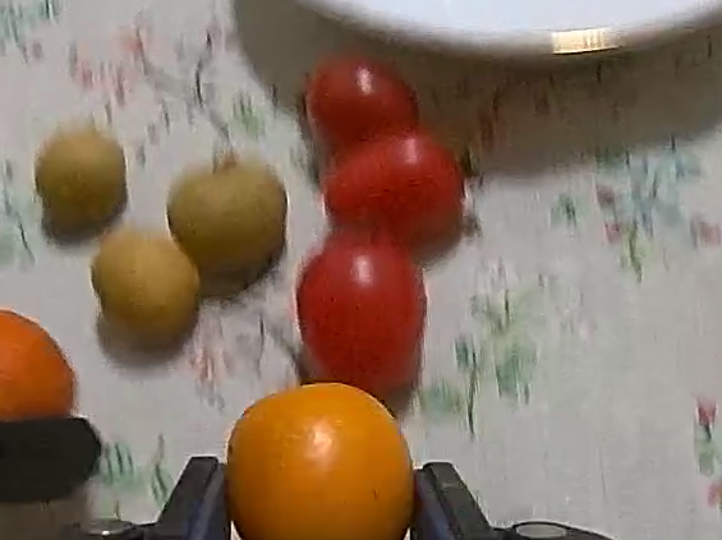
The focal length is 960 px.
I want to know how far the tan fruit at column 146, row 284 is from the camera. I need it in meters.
0.22 meters
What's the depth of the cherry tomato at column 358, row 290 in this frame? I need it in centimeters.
20 centimeters
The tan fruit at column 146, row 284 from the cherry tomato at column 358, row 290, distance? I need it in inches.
2 inches
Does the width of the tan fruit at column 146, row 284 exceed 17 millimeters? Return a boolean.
true
